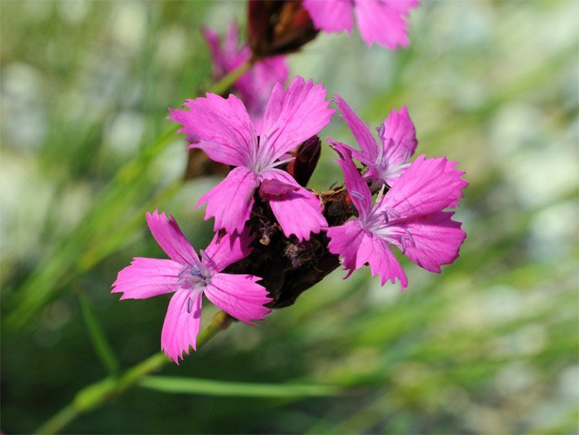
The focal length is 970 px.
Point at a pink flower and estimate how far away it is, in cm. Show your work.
Pixel: (259, 154)
Endpoints: (236, 97), (287, 236)
Apparent span = √((287 − 236)² + (236 − 97)²) = 148 px
Physical span ≈ 1.8 cm
Depth = focal length × physical span ÷ apparent span = 970 × 1.8 ÷ 148 = 11.8 cm
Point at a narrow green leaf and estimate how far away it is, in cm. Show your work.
Pixel: (235, 388)
Endpoints: (139, 383), (339, 392)
Apparent span = √((339 − 139)² + (392 − 383)²) = 200 px
Physical span ≈ 3.0 cm
Depth = focal length × physical span ÷ apparent span = 970 × 3.0 ÷ 200 = 14.6 cm
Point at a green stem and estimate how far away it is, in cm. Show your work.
Pixel: (122, 381)
Endpoints: (36, 432), (230, 317)
Apparent span = √((230 − 36)² + (432 − 317)²) = 226 px
Physical span ≈ 3.3 cm
Depth = focal length × physical span ÷ apparent span = 970 × 3.3 ÷ 226 = 14.2 cm
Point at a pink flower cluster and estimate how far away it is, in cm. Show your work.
Pixel: (291, 201)
Endpoints: (112, 291), (411, 122)
Apparent span = √((411 − 112)² + (291 − 122)²) = 343 px
Physical span ≈ 4.2 cm
Depth = focal length × physical span ÷ apparent span = 970 × 4.2 ÷ 343 = 11.9 cm
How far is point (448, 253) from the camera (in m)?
0.120
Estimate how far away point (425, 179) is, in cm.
11.8
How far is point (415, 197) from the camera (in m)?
0.119
